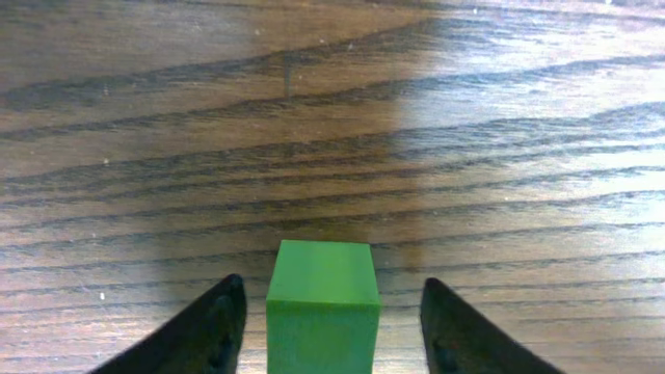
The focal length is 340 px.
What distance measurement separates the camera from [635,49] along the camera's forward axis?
81 millimetres

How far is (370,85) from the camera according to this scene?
0.276 feet

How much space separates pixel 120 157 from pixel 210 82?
1.29 inches

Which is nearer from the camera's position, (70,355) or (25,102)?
(25,102)

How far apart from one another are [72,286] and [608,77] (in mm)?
162

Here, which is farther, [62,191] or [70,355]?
[70,355]

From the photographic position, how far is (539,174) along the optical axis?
93 mm

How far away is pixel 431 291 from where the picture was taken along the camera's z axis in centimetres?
8.3

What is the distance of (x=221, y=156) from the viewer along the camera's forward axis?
0.297 feet

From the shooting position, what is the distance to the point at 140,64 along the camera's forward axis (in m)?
0.082

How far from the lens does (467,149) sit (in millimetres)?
90

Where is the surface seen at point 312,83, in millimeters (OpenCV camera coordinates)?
(-5, -26, 84)

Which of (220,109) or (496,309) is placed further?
(496,309)

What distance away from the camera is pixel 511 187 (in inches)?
3.71

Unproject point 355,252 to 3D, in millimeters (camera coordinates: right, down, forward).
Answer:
(7, 17, 95)

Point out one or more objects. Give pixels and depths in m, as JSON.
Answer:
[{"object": "green cube", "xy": [323, 301], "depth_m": 0.076}]

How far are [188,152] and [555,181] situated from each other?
0.100 meters

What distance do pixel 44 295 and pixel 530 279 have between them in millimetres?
153
